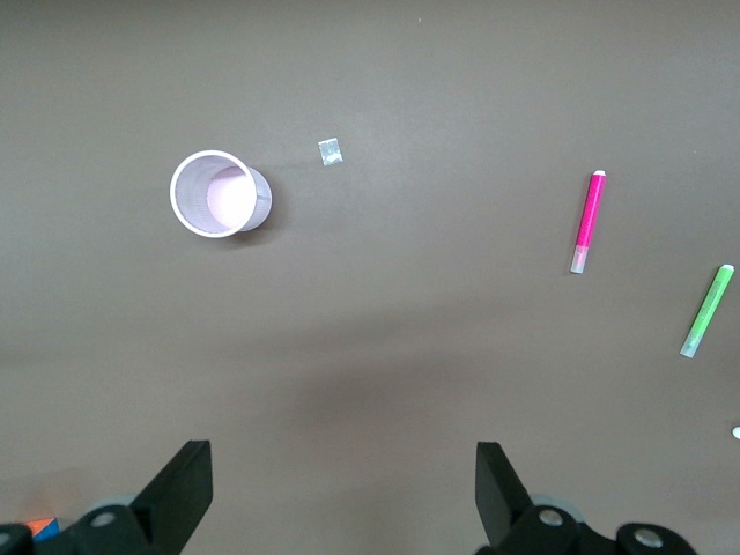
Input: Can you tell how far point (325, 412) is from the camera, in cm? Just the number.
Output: 60.2
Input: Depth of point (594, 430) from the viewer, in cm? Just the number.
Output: 61.4
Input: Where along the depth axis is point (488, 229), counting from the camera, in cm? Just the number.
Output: 57.2
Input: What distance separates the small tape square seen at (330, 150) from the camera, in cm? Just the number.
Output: 55.4
